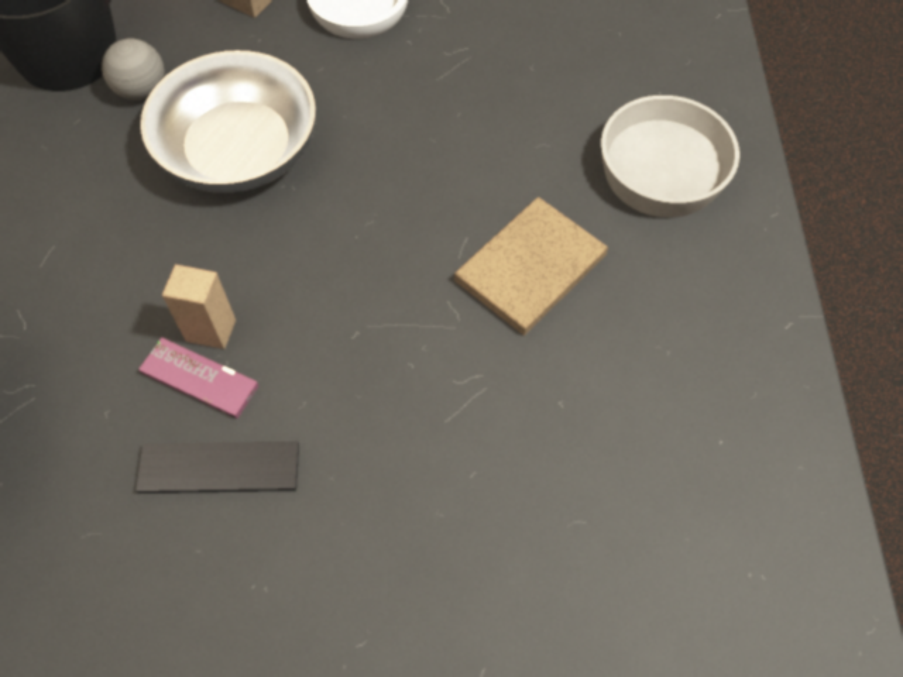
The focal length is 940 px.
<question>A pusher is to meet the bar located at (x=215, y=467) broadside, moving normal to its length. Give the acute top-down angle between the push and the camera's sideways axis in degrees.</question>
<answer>Roughly 89°</answer>
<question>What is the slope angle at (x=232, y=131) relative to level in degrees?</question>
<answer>Roughly 0°</answer>
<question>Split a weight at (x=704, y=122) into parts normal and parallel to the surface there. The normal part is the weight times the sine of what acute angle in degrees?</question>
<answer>Roughly 12°</answer>
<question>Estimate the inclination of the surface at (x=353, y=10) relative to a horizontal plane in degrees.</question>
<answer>Roughly 0°</answer>
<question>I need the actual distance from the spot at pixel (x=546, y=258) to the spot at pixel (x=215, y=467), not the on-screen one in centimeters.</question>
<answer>Roughly 24.8cm</answer>
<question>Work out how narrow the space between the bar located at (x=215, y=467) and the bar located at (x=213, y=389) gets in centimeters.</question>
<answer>Roughly 1.7cm</answer>
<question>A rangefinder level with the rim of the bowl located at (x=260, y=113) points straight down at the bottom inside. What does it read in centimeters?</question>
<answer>Roughly 2.7cm</answer>
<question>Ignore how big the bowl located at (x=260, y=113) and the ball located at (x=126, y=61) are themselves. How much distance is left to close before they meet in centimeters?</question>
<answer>Roughly 1.4cm</answer>
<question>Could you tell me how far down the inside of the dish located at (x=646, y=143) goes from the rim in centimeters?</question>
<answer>Roughly 1.9cm</answer>
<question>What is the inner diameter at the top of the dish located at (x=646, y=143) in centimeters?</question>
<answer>Roughly 8.9cm</answer>
